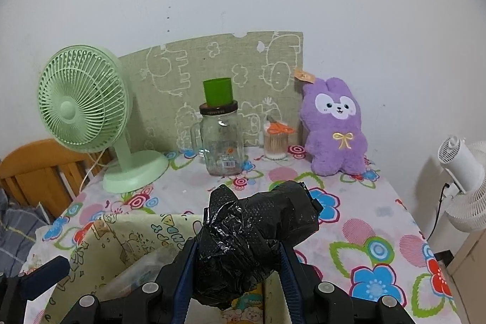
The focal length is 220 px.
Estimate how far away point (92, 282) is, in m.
0.170
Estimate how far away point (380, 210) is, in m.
0.309
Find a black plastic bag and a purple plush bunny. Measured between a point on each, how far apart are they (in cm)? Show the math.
Black plastic bag: at (240, 236), depth: about 10.4 cm
Purple plush bunny: at (330, 114), depth: about 37.8 cm
Gap in the image plane: about 24.9 cm
Depth gap = 37.8 - 10.4 = 27.4 cm
Total distance = sqrt(gap in the image plane^2 + depth gap^2) = sqrt(24.9^2 + 27.4^2) = 37.0 cm
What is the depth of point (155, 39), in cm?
39.3
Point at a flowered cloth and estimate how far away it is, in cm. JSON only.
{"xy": [370, 248], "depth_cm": 25.3}
